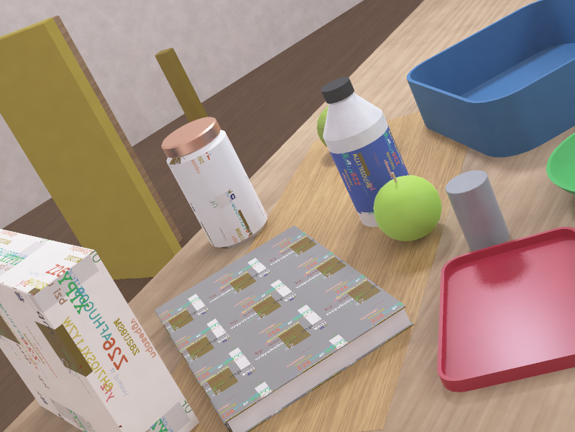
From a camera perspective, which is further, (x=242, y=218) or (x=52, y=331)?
(x=242, y=218)

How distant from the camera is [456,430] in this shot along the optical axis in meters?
0.588

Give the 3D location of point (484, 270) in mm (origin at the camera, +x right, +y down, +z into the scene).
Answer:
(164, 45, 734)

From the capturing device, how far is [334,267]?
81.3 centimetres

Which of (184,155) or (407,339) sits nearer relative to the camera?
(407,339)

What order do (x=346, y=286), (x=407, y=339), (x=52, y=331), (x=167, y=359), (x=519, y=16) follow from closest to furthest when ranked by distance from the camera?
(x=52, y=331) → (x=407, y=339) → (x=346, y=286) → (x=167, y=359) → (x=519, y=16)

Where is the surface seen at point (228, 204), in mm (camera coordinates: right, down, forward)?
(-65, -12, 971)

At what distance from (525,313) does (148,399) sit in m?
0.298

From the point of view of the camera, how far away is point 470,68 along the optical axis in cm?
108.7

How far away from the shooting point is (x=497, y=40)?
3.563 feet

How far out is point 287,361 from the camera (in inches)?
27.99

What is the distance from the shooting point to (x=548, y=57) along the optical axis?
108.0 cm

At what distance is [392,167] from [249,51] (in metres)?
3.993

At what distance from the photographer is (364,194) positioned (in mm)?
875

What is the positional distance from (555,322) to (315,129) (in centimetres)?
63.9

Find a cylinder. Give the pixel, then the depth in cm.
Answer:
[477,209], 74.4 cm

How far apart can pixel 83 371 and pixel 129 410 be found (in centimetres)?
5.2

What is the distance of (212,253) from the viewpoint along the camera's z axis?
39.82 inches

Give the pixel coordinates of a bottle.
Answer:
(360, 146)
